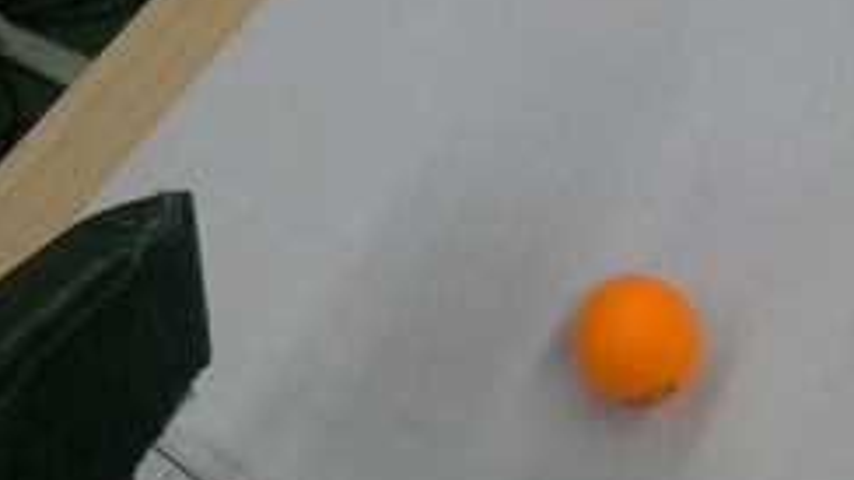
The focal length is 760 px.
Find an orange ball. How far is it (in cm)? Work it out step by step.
Position in the image: (638, 317)
Endpoints: (637, 275), (637, 401)
Span in pixels = 401 - 275 = 126 px
Physical span ≈ 3.8 cm
Depth = focal length * physical span / span in pixels = 760 * 3.8 / 126 = 22.9 cm
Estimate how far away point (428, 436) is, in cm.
26.5
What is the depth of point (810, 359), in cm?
25.0
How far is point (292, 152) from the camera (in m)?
0.345
